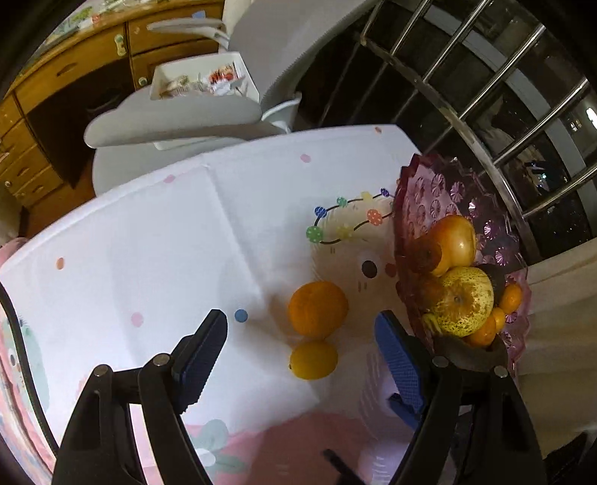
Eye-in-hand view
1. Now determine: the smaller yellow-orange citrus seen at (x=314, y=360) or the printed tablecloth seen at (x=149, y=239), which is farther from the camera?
printed tablecloth
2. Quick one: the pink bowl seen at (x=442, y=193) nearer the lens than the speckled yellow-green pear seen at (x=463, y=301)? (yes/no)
No
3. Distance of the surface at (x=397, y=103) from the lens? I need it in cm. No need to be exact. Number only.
46
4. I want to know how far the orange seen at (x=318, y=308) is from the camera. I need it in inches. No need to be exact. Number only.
6
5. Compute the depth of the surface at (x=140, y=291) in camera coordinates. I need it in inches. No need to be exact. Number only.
6
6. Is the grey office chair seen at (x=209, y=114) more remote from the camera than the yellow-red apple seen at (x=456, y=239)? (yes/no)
Yes
